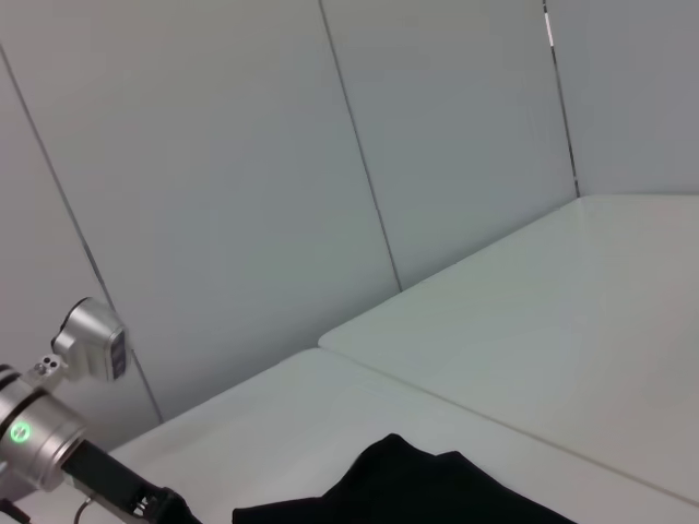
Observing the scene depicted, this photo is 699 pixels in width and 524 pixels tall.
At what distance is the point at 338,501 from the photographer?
562 millimetres

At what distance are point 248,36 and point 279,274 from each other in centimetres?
31.8

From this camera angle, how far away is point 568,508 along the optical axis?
1.583ft

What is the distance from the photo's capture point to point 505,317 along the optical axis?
81.5cm

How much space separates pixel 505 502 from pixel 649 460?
0.374 feet

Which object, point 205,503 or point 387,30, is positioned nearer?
point 205,503

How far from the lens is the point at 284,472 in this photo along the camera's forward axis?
0.633 meters

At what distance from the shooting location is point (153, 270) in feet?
2.797

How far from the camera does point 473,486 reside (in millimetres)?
526

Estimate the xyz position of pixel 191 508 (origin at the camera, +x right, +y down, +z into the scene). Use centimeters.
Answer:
(-15.3, 22.8, 62.4)

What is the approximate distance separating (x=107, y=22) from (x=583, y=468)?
2.270 ft

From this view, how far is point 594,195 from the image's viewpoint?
3.818 feet

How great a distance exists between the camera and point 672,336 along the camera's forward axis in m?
0.662

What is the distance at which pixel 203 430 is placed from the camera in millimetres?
764

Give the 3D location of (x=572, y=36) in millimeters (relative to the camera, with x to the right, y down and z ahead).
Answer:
(344, -362, 1062)

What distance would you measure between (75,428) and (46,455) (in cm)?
2.9

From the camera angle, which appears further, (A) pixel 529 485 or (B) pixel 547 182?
(B) pixel 547 182

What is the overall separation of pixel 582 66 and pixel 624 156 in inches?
6.33

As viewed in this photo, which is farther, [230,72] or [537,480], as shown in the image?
[230,72]

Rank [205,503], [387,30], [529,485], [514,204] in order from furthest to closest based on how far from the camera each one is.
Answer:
[514,204]
[387,30]
[205,503]
[529,485]

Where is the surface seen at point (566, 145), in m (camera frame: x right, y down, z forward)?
(0.362, -0.205, 1.147)

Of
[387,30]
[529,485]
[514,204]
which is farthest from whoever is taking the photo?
[514,204]

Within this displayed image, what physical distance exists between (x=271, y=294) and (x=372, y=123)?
0.940 feet
